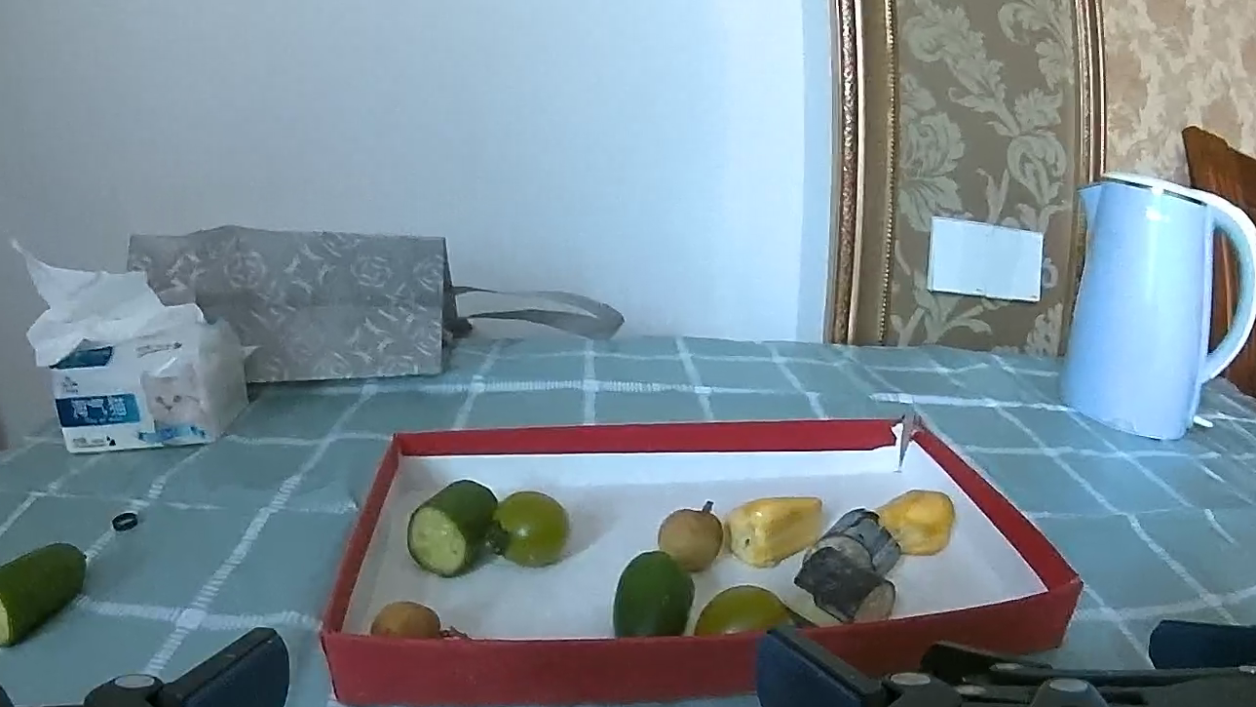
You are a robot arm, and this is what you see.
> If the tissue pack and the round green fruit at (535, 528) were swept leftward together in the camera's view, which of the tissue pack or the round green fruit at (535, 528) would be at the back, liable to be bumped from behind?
The round green fruit
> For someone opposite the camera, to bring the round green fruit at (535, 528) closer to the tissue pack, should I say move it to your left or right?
Right
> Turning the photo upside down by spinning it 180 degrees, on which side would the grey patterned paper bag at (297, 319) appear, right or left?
Right
